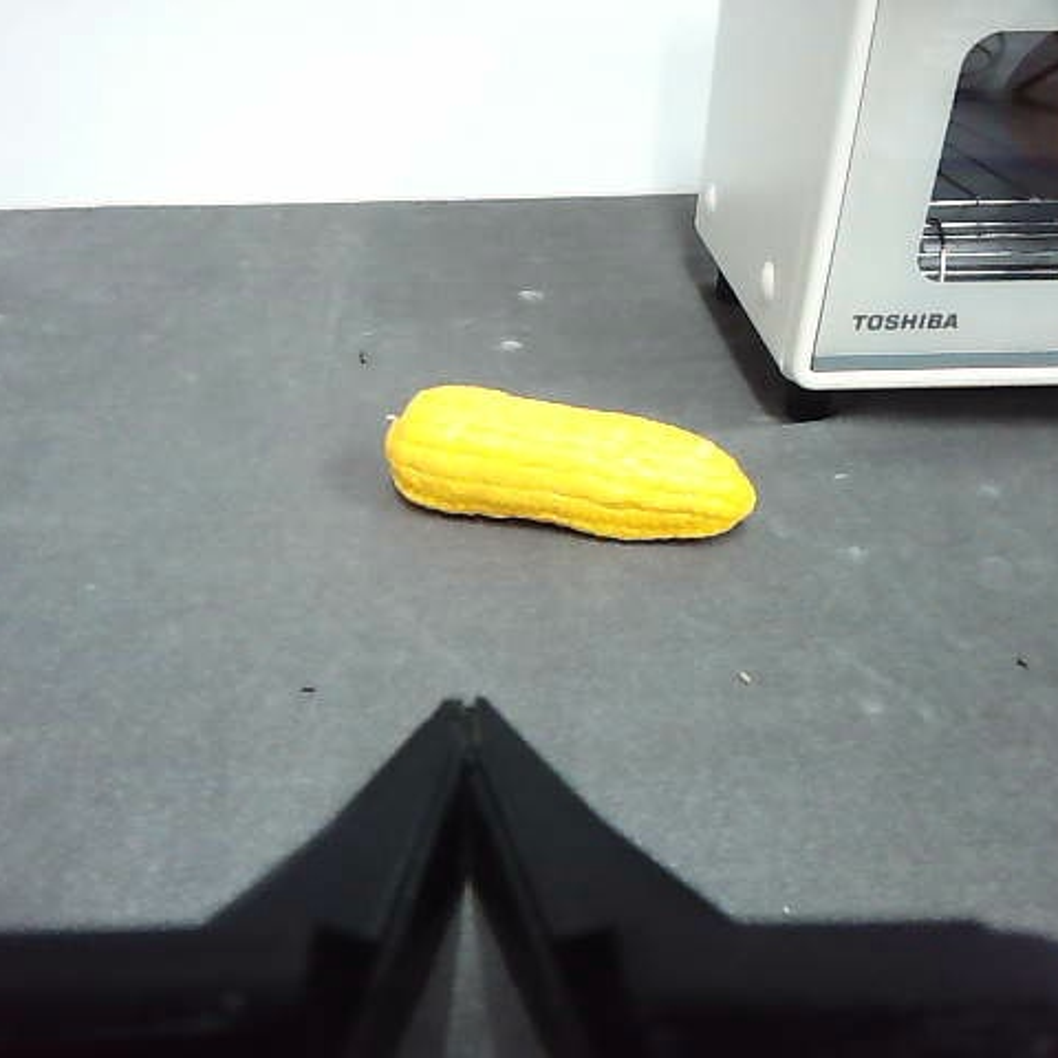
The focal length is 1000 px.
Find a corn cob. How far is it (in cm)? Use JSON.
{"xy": [569, 463], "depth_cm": 35.2}
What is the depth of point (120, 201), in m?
0.724
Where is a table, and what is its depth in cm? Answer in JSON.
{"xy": [76, 554], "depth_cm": 36.4}
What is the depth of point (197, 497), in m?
0.396
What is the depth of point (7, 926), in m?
0.238
